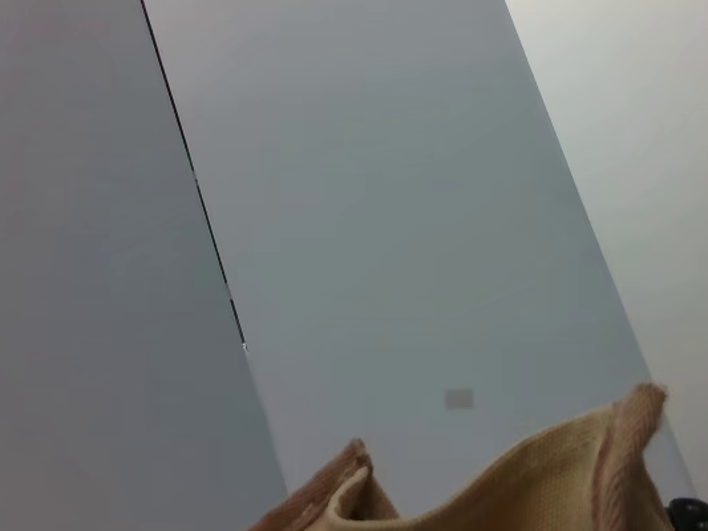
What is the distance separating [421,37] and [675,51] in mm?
757

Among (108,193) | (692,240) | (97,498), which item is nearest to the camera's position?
(97,498)

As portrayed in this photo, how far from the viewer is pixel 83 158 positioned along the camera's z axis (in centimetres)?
70.8

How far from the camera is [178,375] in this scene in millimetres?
721

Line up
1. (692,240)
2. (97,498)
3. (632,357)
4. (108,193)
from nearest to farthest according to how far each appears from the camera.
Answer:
(97,498) < (108,193) < (632,357) < (692,240)

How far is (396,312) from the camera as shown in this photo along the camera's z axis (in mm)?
846

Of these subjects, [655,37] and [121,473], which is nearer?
[121,473]

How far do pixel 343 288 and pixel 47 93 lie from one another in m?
0.34

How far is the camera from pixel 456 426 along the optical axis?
0.83 m

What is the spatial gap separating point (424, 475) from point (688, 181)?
3.028ft

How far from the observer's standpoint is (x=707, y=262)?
146.5cm

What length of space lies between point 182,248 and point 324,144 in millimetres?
199

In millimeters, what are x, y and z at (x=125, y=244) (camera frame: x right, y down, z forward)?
(-201, -18, 717)

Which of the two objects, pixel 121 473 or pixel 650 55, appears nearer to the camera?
pixel 121 473

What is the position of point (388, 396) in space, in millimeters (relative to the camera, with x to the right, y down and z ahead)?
(35, 134, 829)

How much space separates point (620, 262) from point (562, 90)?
14.47 inches

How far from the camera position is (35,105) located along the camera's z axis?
677mm

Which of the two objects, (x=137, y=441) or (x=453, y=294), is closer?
(x=137, y=441)

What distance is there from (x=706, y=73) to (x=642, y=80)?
0.12 meters

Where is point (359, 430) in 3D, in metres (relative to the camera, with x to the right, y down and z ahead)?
(0.005, 0.167, 0.821)

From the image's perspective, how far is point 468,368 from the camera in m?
0.84

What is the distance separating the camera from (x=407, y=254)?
85.9 cm

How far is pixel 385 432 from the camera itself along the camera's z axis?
2.698 ft
